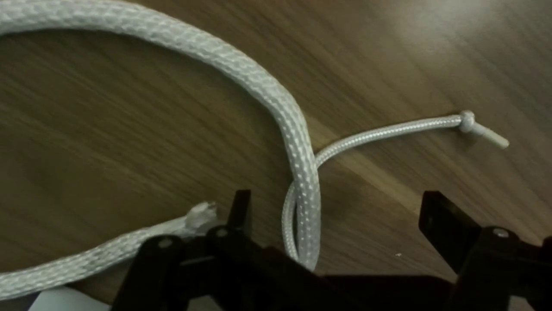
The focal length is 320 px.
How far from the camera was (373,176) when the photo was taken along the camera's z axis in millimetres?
191

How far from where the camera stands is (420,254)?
0.725 ft

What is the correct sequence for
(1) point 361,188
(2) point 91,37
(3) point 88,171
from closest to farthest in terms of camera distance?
(2) point 91,37 → (3) point 88,171 → (1) point 361,188

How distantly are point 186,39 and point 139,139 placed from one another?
0.057 m

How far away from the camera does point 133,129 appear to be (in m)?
0.162

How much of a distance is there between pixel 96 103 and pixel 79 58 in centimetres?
2.1

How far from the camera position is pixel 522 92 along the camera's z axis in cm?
18.6

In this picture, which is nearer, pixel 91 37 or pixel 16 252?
pixel 91 37

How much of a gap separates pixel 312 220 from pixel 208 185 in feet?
0.202

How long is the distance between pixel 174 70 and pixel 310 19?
7.1 centimetres

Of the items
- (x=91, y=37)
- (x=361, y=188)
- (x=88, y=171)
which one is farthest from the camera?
(x=361, y=188)

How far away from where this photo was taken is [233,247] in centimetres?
10.1

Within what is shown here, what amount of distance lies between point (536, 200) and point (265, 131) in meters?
0.195

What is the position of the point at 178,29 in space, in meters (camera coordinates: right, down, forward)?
(-0.044, -0.058, 0.143)

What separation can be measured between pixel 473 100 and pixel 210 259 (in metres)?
0.171

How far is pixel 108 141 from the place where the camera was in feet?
0.533

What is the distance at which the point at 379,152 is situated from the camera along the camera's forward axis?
7.31 inches

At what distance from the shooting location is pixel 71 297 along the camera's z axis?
0.587 ft

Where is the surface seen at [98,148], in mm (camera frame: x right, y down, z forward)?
(-92, -4, 163)

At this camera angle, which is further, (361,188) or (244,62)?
(361,188)

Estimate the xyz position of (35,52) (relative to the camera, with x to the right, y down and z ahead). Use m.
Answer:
(-0.110, -0.048, 0.144)

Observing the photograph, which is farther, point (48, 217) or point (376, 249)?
point (376, 249)

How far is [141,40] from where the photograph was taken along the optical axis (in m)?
0.148
